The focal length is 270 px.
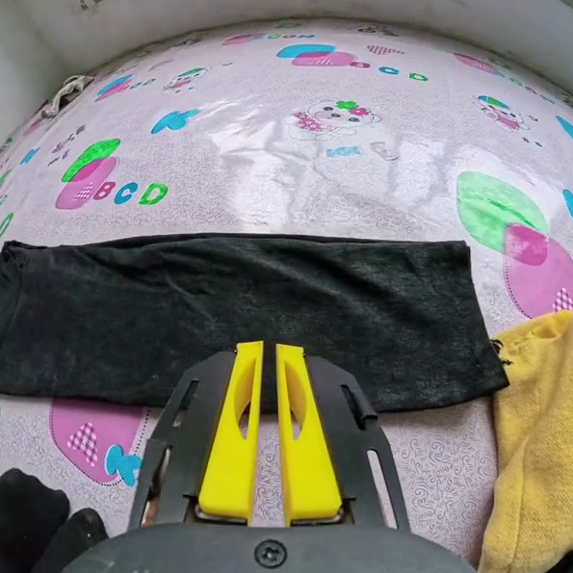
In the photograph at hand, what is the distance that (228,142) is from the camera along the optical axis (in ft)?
1.305

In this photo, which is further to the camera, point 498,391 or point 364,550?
point 498,391

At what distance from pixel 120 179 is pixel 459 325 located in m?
0.523

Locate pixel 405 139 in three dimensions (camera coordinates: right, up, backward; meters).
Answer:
(0.173, 0.223, -0.359)

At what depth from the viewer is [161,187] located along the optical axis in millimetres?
369

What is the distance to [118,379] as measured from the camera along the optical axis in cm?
23.3

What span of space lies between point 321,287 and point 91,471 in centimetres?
31.0

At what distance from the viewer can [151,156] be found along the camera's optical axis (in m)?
0.420

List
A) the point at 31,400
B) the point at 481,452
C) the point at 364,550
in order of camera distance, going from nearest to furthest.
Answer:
1. the point at 364,550
2. the point at 481,452
3. the point at 31,400

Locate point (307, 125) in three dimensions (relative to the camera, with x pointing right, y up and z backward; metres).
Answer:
(0.034, 0.251, -0.393)

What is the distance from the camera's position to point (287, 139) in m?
0.380

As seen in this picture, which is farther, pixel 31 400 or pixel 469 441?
pixel 31 400

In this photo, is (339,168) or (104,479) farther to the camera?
(339,168)

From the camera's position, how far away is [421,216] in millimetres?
290

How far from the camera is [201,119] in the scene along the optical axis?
452mm

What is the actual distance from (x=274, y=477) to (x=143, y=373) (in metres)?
0.161

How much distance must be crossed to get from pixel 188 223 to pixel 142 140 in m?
0.303

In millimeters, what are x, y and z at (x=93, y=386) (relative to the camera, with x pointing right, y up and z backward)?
(-207, -97, -231)

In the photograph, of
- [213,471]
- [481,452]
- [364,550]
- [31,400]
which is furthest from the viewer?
[31,400]

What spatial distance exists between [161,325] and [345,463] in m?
0.241

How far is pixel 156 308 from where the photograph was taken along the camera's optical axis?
10.40 inches

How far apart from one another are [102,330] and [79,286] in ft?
0.287

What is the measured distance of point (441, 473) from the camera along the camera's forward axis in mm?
171
